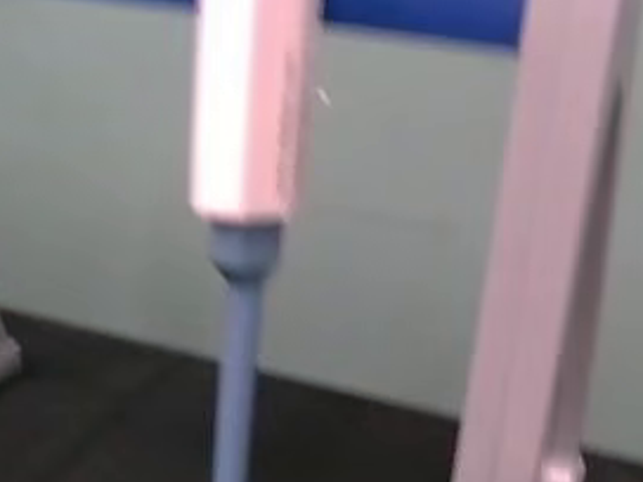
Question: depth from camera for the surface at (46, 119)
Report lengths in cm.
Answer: 82.3

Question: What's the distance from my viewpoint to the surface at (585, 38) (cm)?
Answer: 20.9

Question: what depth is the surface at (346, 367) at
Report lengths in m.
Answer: 0.786

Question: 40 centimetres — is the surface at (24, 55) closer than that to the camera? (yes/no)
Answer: No.

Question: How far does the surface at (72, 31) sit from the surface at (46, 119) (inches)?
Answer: 3.4

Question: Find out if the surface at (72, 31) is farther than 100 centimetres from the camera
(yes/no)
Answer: No.

